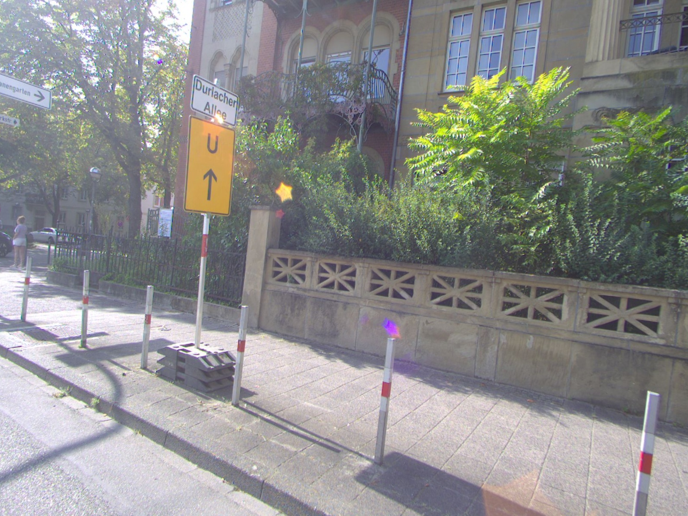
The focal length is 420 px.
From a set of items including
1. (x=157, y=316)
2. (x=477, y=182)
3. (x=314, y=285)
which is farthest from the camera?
(x=157, y=316)

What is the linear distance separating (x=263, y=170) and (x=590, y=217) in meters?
5.08

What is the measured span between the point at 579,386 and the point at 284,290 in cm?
436

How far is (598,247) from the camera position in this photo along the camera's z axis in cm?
546

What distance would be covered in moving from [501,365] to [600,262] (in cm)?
166

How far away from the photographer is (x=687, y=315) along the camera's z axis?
4.73 metres

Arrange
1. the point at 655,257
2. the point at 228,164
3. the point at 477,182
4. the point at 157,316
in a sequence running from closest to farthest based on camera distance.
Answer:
the point at 228,164
the point at 655,257
the point at 477,182
the point at 157,316

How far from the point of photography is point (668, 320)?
15.8ft

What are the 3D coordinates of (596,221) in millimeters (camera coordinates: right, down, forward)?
(3278, -459, 5743)

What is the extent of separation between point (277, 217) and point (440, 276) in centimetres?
308

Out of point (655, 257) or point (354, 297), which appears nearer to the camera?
point (655, 257)

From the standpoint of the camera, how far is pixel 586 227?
5.58 meters

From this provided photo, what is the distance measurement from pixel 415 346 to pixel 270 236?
120 inches

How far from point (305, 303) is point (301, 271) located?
54 centimetres

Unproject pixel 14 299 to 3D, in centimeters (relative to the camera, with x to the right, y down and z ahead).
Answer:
(-648, 77, 797)

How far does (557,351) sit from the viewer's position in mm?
5218

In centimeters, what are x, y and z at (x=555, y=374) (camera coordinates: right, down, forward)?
(253, 135, 521)

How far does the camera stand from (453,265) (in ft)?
19.4

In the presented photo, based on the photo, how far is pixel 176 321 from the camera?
7.22 meters

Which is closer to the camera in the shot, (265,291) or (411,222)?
(411,222)

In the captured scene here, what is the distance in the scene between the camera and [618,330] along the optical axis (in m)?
5.55

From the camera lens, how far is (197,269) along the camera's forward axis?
29.2 ft
